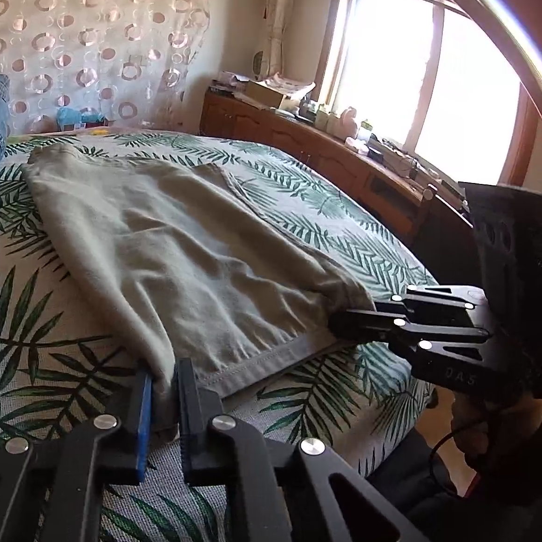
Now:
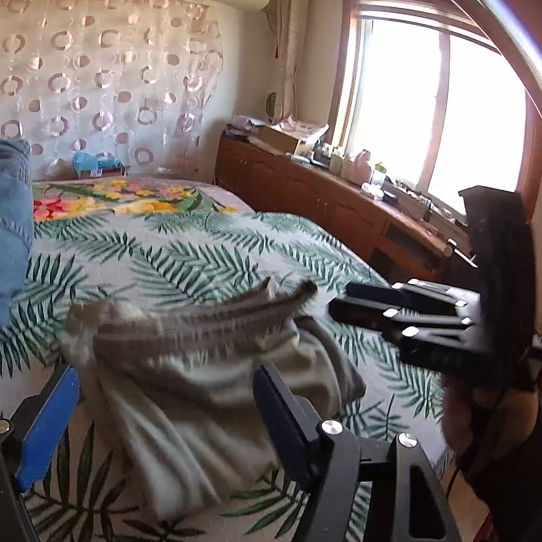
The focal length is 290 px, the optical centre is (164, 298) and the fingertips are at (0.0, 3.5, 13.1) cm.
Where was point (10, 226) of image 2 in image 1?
out of view
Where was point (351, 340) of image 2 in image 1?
[313, 233]
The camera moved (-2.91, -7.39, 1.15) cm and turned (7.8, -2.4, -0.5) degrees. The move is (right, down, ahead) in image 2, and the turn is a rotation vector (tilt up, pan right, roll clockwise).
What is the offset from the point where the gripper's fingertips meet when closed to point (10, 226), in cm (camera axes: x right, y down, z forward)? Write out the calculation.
Same point in image 1: out of view, so can't triangulate
Depth: about 20.6 cm
Right of the camera: about -12.5 cm
Down from the camera: about -5.9 cm
Offset = (right, down, depth) - fingertips = (-12.5, -5.9, 20.6) - (0.0, 3.5, 13.1) = (-12.5, -9.4, 7.5) cm
Is that point where the fingertips would close? no
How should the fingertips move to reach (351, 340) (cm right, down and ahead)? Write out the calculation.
Same point in image 1: (313, 233)
Lens distortion: too large to triangulate
Depth: about 25.6 cm
Right of the camera: about 19.6 cm
Down from the camera: about 4.4 cm
Offset = (right, down, depth) - fingertips = (19.6, 4.4, 25.6) - (0.0, 3.5, 13.1) = (19.6, 0.9, 12.5) cm
Is that point where the fingertips would close? no
